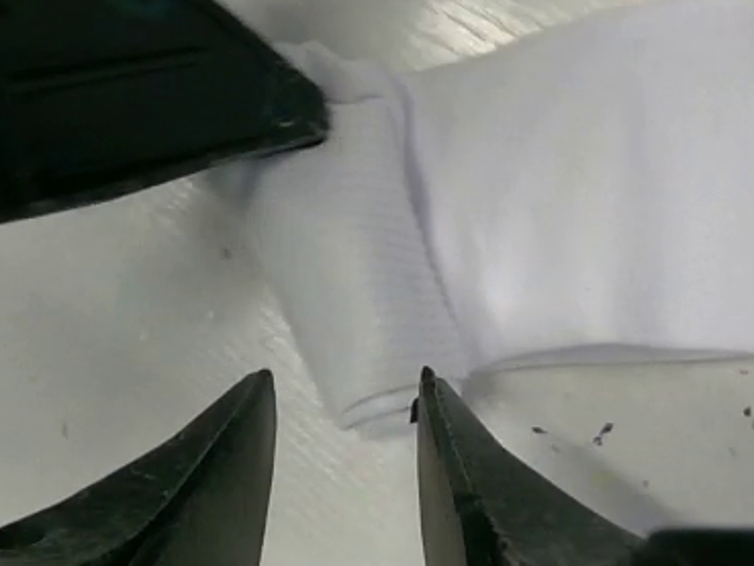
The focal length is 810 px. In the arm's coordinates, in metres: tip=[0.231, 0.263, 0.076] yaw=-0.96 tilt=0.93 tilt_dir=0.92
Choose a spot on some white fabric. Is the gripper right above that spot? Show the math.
White fabric: pixel (720, 172)
Where the gripper would land: (444, 367)
Offset right in the picture ≈ 0.065 m
Offset up in the picture ≈ 0.047 m
Picture right, in the arm's axes = (cos(yaw), sin(yaw)) = (cos(-0.96), sin(-0.96)) = (0.574, -0.819)
Picture up, in the arm's axes = (-sin(yaw), cos(yaw)) = (0.819, 0.574)
Move = offset right * picture right + offset up * picture up = 0.065 * (0.574, -0.819) + 0.047 * (0.819, 0.574) = (0.076, -0.026) m
Target = tip + move = (0.231, 0.263) + (0.076, -0.026) = (0.307, 0.237) m
Distance to move = sqrt(0.076^2 + (-0.026)^2) = 0.080 m
Lined up (within 0.02 m)? 0.080 >= 0.02, so no
